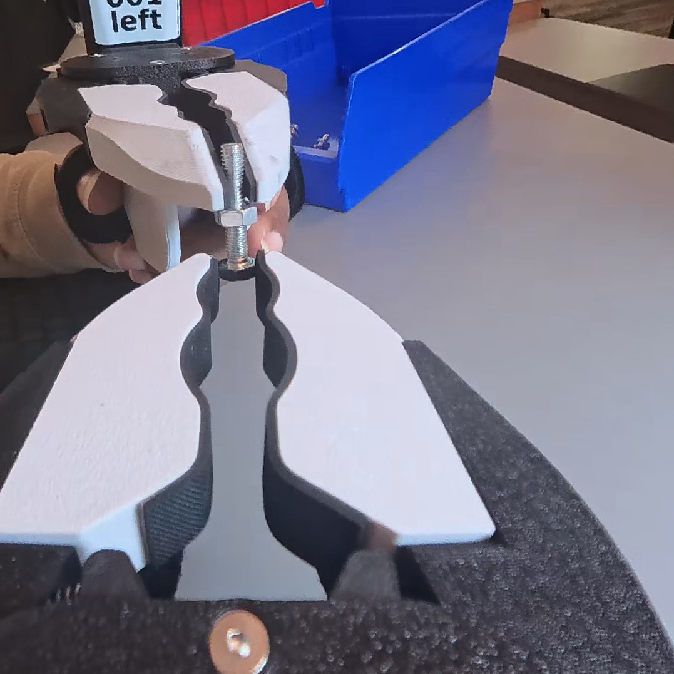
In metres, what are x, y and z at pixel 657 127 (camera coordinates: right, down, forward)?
(0.249, -0.173, 0.449)

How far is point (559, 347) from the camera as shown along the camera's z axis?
27.1 cm

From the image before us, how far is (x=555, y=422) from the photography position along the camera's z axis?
0.24m

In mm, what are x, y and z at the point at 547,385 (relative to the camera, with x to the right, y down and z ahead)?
(90, 19, 253)

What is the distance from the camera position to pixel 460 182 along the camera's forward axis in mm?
405

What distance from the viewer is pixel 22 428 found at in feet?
0.23

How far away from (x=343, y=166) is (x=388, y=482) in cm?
30.2

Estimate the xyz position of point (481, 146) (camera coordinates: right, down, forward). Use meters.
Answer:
(0.118, -0.167, 0.452)

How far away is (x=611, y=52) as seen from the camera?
0.61 meters

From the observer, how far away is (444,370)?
0.314 feet

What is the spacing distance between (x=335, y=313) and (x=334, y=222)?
11.02 inches

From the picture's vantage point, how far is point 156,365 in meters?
0.09

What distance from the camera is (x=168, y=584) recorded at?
186 millimetres

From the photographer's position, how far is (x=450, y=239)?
13.71 inches
